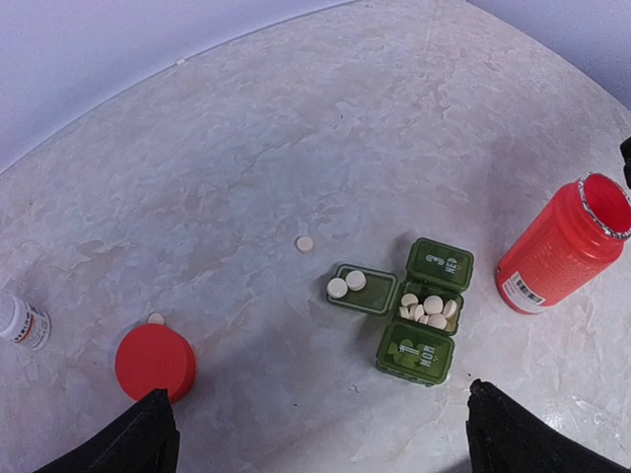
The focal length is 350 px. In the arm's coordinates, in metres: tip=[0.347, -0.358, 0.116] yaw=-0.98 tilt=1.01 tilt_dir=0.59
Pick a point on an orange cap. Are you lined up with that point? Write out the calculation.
Orange cap: pixel (154, 355)
Going straight down, the gripper lands at: (320, 419)
Gap right in the image ≈ -0.099 m
Gap up in the image ≈ 0.033 m
Image right, in the arm's axes = (cos(yaw), sin(yaw)) = (cos(-0.98), sin(-0.98)) = (0.557, -0.830)
Image up, in the arm's axes = (-sin(yaw), cos(yaw)) = (0.830, 0.557)
Move = gap right × image right + gap up × image up = -0.099 × (0.557, -0.830) + 0.033 × (0.830, 0.557) = (-0.028, 0.101) m
Target = tip + move = (0.347, -0.358) + (-0.028, 0.101) = (0.319, -0.257) m
Length of the move = √((-0.028)² + 0.101²) = 0.105 m
Lined up (within 0.02 m)? 0.105 ≥ 0.02, so no
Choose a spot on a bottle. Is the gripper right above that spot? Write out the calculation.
Bottle: pixel (582, 231)
Going straight down, the gripper lands at: (320, 419)
Gap right in the image ≈ 0.133 m
Gap up in the image ≈ 0.067 m
Image right, in the arm's axes = (cos(yaw), sin(yaw)) = (cos(-0.98), sin(-0.98)) = (0.557, -0.830)
Image up, in the arm's axes = (-sin(yaw), cos(yaw)) = (0.830, 0.557)
Move = gap right × image right + gap up × image up = 0.133 × (0.557, -0.830) + 0.067 × (0.830, 0.557) = (0.130, -0.073) m
Target = tip + move = (0.347, -0.358) + (0.130, -0.073) = (0.477, -0.431) m
Length of the move = √(0.130² + (-0.073)²) = 0.149 m
Lined up (within 0.02 m)? 0.149 ≥ 0.02, so no
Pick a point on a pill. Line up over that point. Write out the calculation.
Pill: pixel (336, 288)
Going straight down, the gripper lands at: (320, 419)
Gap right in the image ≈ 0.012 m
Gap up in the image ≈ 0.079 m
Image right, in the arm's axes = (cos(yaw), sin(yaw)) = (cos(-0.98), sin(-0.98)) = (0.557, -0.830)
Image up, in the arm's axes = (-sin(yaw), cos(yaw)) = (0.830, 0.557)
Move = gap right × image right + gap up × image up = 0.012 × (0.557, -0.830) + 0.079 × (0.830, 0.557) = (0.072, 0.034) m
Target = tip + move = (0.347, -0.358) + (0.072, 0.034) = (0.419, -0.324) m
Length of the move = √(0.072² + 0.034²) = 0.080 m
Lined up to begin with (within 0.02 m)? 0.080 ≥ 0.02, so no
